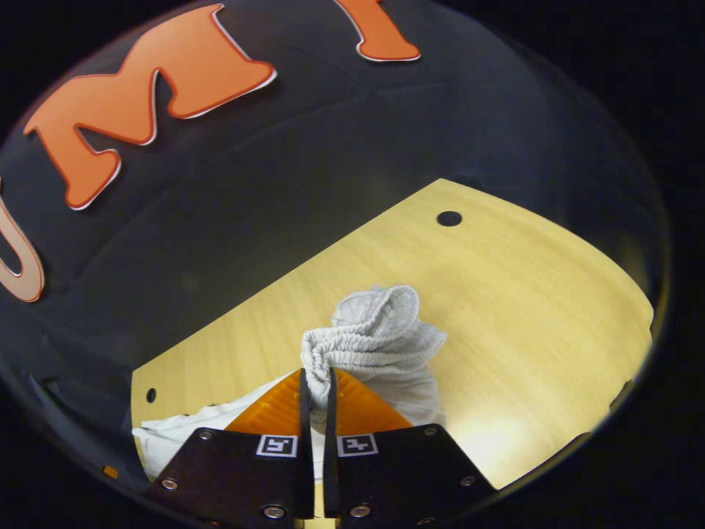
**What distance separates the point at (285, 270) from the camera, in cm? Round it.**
48

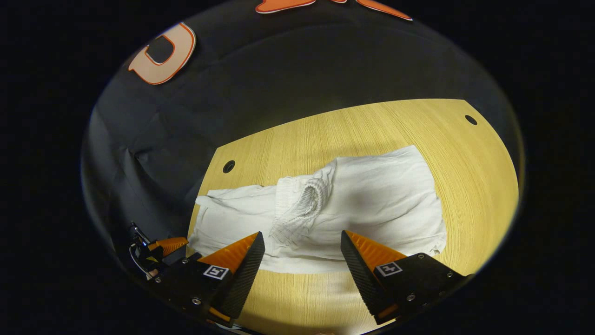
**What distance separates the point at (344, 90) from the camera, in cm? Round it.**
36

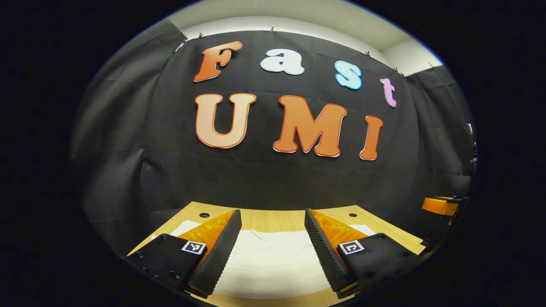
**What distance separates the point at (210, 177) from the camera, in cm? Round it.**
68

